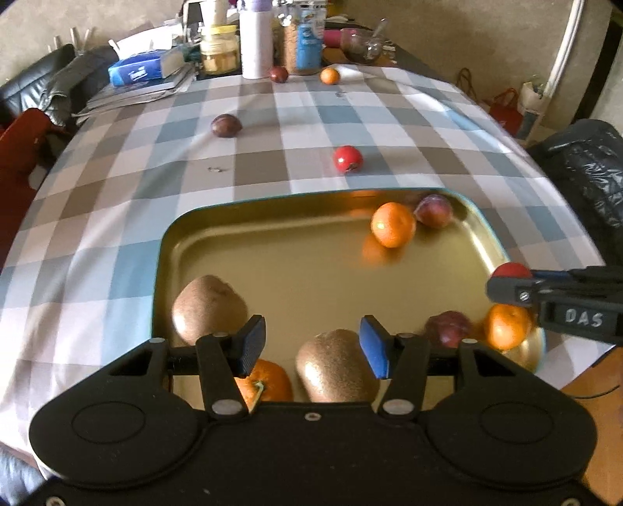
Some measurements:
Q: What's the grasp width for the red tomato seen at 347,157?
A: 3.4 centimeters
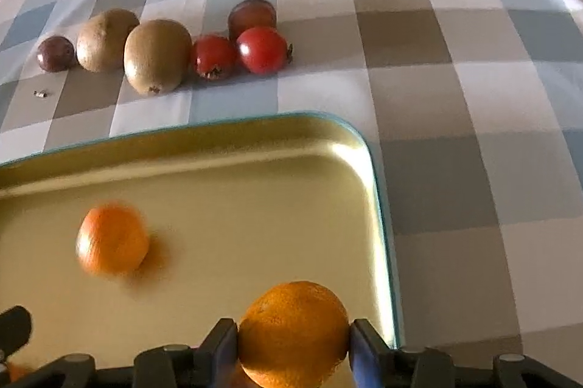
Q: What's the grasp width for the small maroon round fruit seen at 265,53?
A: 3.3 centimeters
